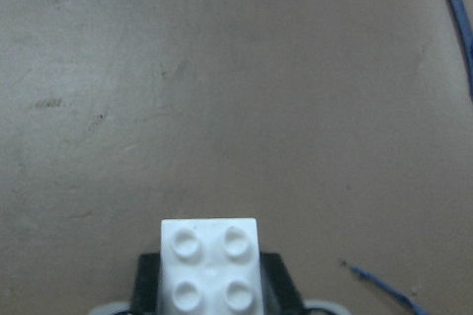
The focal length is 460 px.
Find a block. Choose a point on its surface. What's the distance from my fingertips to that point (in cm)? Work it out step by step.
Where the fingertips would meet: at (210, 286), depth ≈ 16.0 cm
Block: at (209, 256), depth ≈ 14.4 cm
Ahead = object depth − fingertip depth = 14.4 − 16.0 = -1.6 cm
Right of the fingertips ≈ -0.1 cm
Down from the fingertips ≈ -1.5 cm
Distance = √(ahead² + right² + down²) = √((-1.6)² + (-0.1)² + (-1.5)²) = 2.2 cm
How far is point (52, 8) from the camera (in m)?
0.216
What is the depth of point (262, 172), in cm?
17.9
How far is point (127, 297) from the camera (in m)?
0.161
